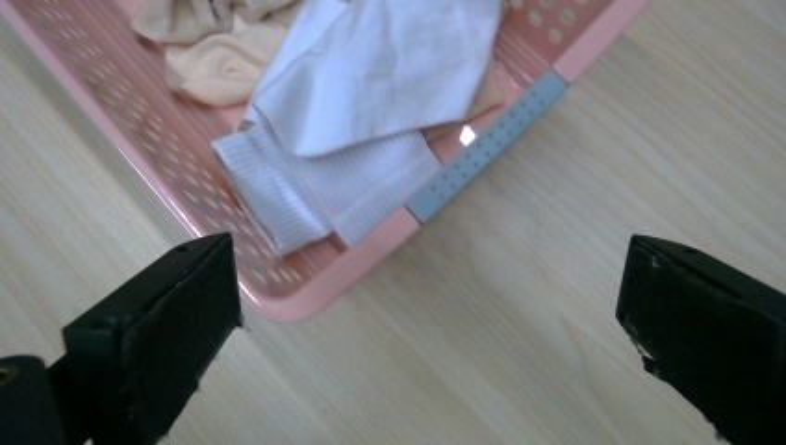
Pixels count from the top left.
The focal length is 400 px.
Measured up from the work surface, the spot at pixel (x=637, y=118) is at 0 inches.
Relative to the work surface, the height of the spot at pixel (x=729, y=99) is 0 inches.
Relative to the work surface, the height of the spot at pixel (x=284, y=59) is 1 inch.
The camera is 9 inches above the work surface.
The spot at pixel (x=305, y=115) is 1 inch above the work surface.
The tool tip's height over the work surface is 5 inches.
